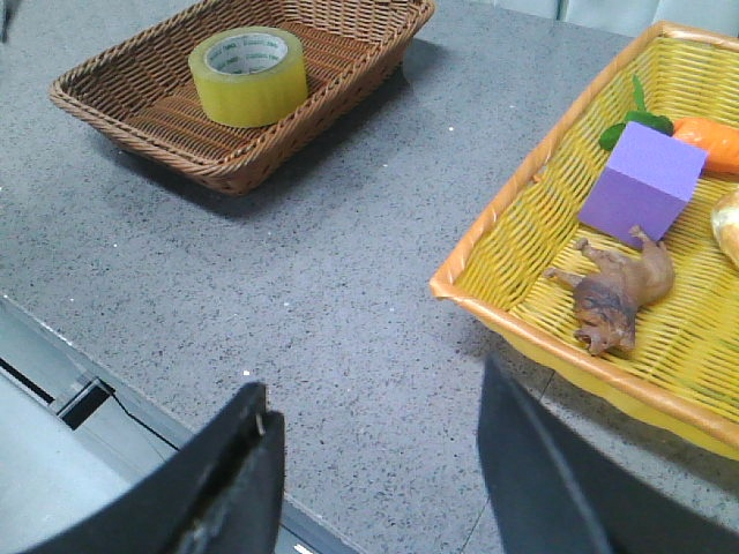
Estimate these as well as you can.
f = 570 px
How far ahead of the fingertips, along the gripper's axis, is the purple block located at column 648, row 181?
About 29.2 centimetres.
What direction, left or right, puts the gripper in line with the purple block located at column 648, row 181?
I'm going with right.
